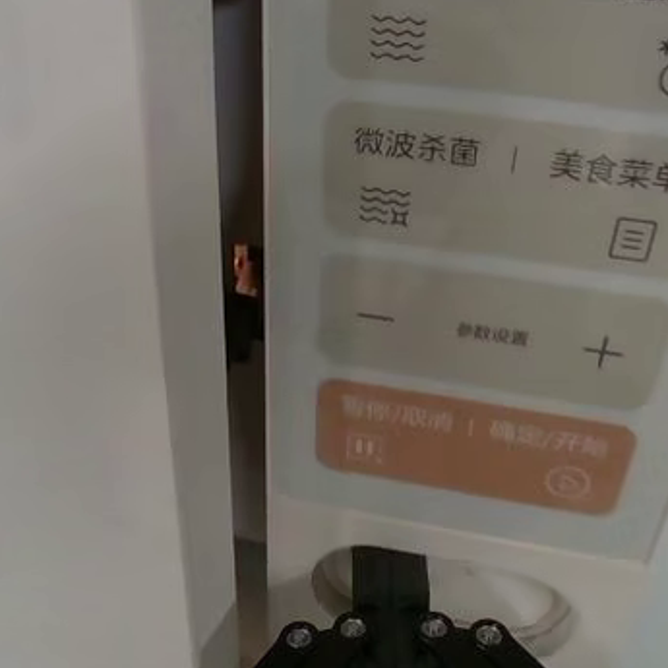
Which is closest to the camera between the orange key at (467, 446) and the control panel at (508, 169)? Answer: The control panel.
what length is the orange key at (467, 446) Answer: ~0.058m.
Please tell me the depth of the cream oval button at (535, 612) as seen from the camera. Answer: ~0.164m.
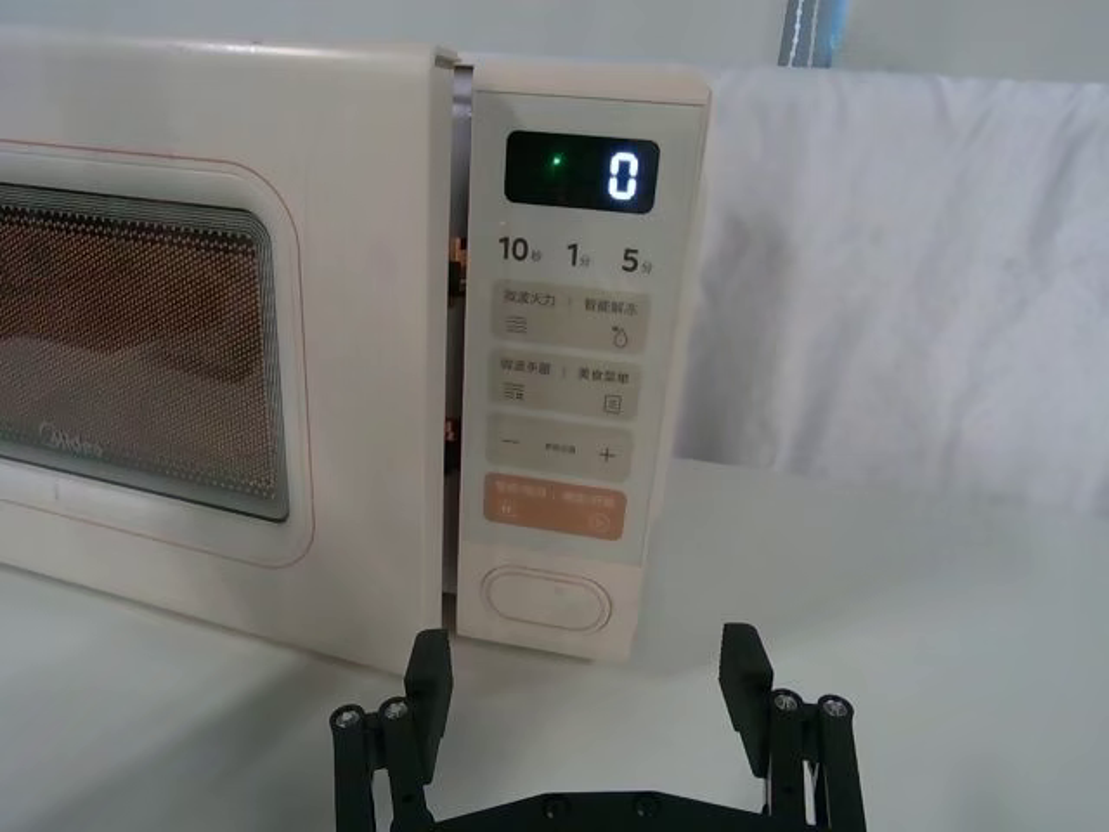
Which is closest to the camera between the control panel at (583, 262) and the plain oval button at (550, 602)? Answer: The control panel.
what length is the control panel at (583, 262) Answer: ~0.234m.
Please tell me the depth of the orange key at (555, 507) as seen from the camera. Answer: ~0.277m.
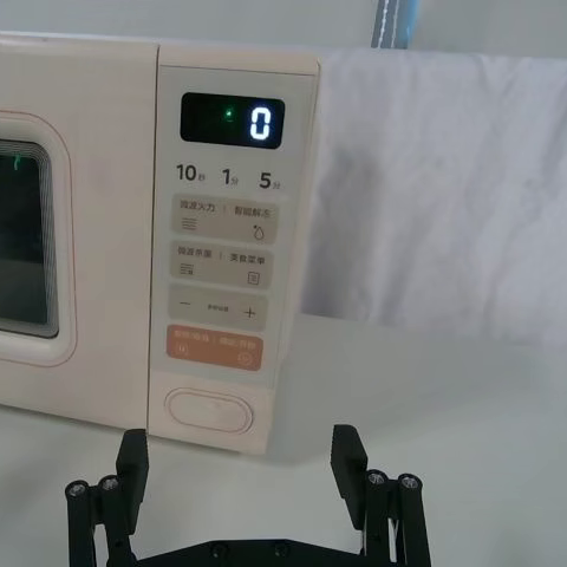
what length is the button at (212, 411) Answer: ~0.056m.
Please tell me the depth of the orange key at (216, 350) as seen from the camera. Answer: ~0.278m.
